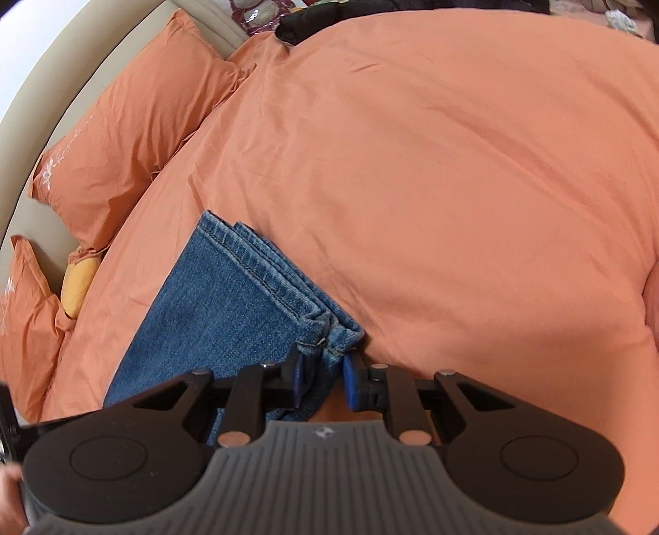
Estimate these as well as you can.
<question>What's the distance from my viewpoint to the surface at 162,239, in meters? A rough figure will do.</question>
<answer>It's roughly 0.38 meters from the lens.</answer>
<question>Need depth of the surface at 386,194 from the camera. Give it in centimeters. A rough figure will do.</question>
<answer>The camera is 19 centimeters from the surface at 386,194.</answer>
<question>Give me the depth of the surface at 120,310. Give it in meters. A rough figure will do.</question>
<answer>The surface at 120,310 sits about 0.38 meters away.</answer>
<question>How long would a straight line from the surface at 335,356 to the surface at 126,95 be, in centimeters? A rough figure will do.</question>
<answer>Around 92 centimeters.</answer>
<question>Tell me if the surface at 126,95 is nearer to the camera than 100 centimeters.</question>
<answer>yes</answer>
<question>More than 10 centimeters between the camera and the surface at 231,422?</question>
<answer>no</answer>
